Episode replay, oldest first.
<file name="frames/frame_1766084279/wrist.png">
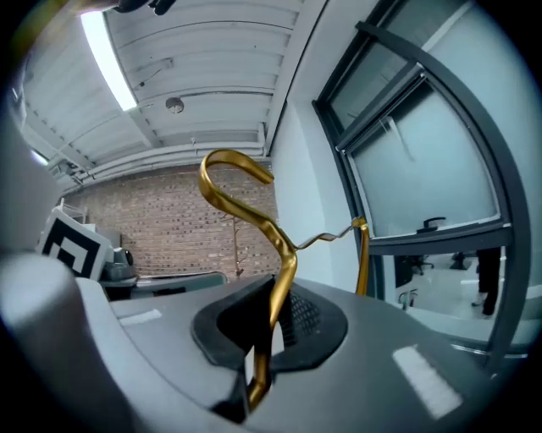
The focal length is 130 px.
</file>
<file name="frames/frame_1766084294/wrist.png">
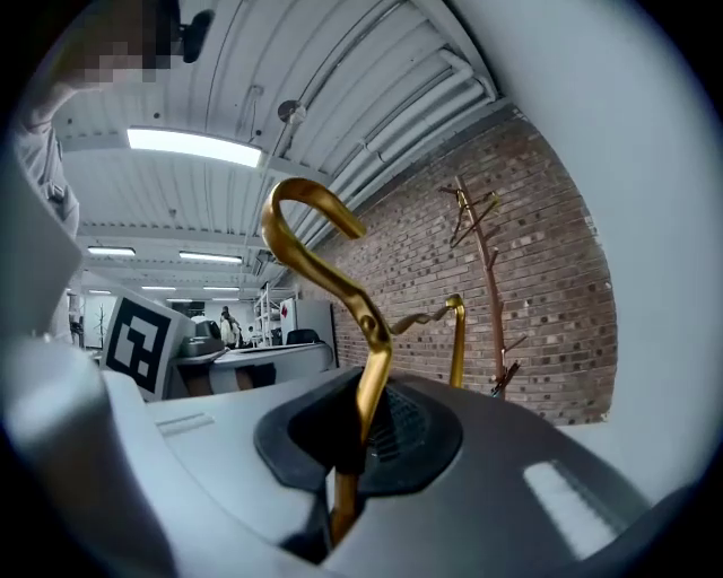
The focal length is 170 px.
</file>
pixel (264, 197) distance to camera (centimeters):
195
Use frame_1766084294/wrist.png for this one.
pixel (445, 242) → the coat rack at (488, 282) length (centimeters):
72
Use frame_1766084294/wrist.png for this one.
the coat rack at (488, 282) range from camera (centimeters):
50
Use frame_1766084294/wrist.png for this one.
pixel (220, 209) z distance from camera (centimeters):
194
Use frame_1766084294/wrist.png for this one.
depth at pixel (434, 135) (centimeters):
100
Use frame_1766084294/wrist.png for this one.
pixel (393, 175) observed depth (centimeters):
150
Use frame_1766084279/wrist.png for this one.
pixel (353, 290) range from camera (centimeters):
72
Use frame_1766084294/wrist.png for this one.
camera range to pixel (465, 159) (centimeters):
97
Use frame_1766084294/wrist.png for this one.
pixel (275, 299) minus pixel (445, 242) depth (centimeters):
217
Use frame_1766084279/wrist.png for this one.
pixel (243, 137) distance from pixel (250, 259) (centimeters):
183
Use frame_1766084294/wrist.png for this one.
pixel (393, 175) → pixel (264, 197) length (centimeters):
168
